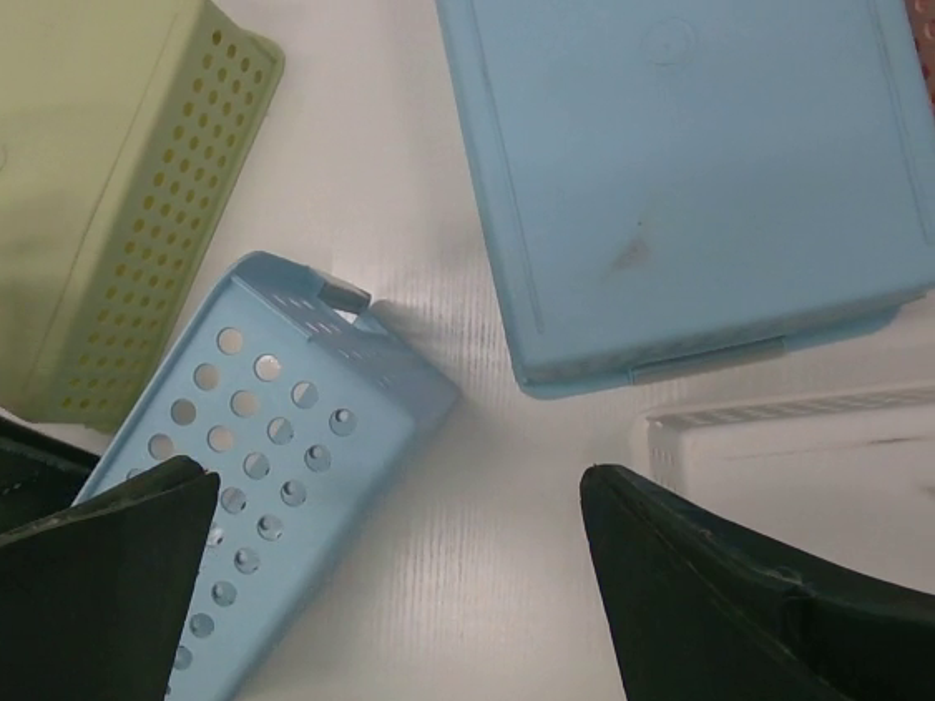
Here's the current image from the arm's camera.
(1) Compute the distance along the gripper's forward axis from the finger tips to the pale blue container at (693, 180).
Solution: 181 mm
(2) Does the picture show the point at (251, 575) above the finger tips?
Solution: no
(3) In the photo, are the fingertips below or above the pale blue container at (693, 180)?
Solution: below
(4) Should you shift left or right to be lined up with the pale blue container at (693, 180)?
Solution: right
